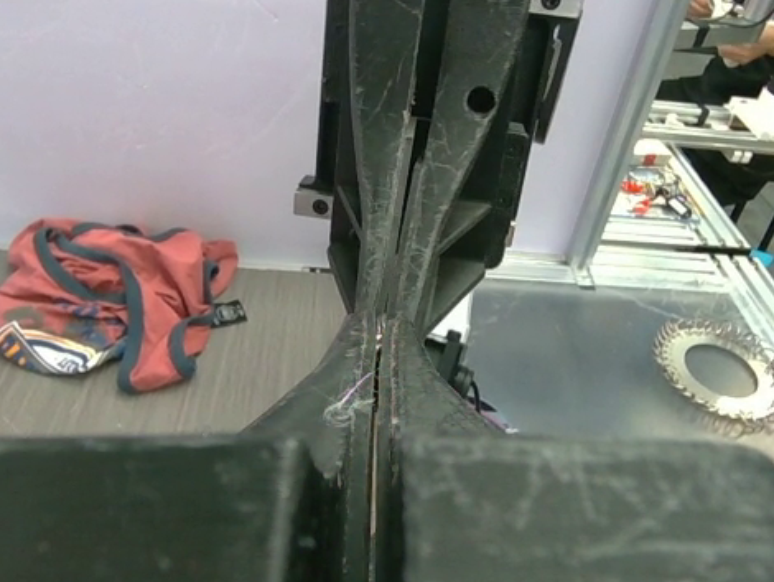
Prompt: What does the large red cloth at 94,294 measure across? Tell me briefly.
Response: Just about 9.1 in.

